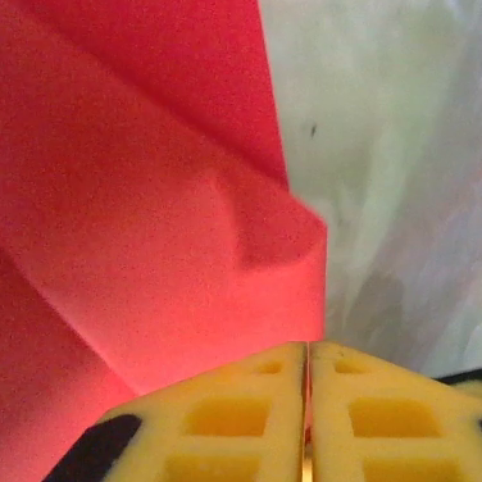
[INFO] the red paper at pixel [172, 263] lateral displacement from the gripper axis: 3 centimeters left.
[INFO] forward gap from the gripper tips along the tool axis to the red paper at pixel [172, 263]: 1 centimeter.
